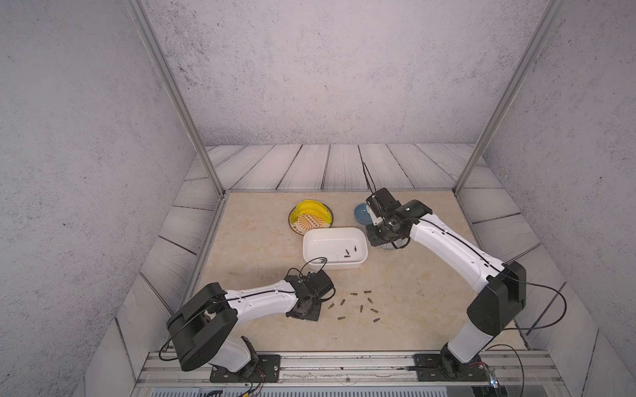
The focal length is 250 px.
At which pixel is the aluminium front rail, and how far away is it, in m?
(523, 371), 0.715 m
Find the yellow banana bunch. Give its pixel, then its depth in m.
(307, 206), 1.093 m
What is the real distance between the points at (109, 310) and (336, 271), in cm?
67.1
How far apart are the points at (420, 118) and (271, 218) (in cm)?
74.8
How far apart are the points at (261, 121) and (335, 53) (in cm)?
37.1
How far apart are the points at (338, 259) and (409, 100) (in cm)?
66.3
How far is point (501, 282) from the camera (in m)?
0.50
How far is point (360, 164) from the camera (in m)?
1.16
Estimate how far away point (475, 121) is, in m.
1.00
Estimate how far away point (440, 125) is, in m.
1.01
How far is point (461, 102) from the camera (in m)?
0.94
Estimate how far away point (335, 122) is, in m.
1.00
